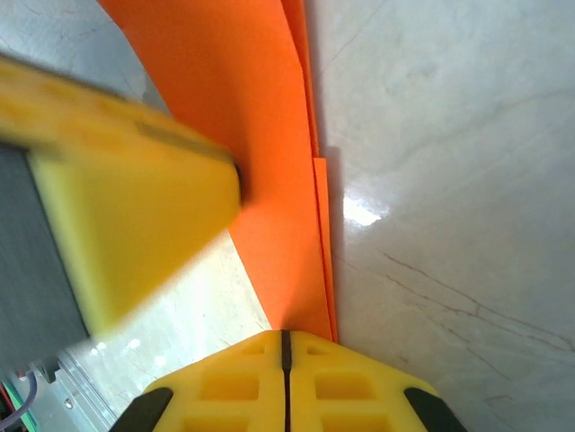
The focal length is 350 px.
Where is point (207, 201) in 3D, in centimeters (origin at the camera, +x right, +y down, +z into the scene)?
(-1.5, -0.3, 7.2)

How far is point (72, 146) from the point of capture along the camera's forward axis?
0.054 meters

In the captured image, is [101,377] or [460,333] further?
[101,377]

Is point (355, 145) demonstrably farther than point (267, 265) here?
No

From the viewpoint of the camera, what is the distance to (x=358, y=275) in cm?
7.3

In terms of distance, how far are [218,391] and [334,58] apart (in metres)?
0.066

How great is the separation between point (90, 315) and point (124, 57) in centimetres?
7.4

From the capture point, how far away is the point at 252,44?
0.225ft

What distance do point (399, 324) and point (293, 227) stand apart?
0.030 m

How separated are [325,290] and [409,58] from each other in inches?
1.93

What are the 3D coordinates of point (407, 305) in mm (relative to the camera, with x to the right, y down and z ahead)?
(24, 17, 69)

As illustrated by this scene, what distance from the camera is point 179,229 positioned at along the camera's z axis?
68mm

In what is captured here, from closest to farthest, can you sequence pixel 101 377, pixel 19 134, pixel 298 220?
pixel 19 134
pixel 298 220
pixel 101 377

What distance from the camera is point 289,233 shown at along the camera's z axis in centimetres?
7.9

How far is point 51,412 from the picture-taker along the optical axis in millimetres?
423

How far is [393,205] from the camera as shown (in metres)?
0.063

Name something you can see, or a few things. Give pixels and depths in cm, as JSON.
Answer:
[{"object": "orange paper", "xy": [260, 135], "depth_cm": 7.5}]

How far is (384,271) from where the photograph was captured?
0.069 m
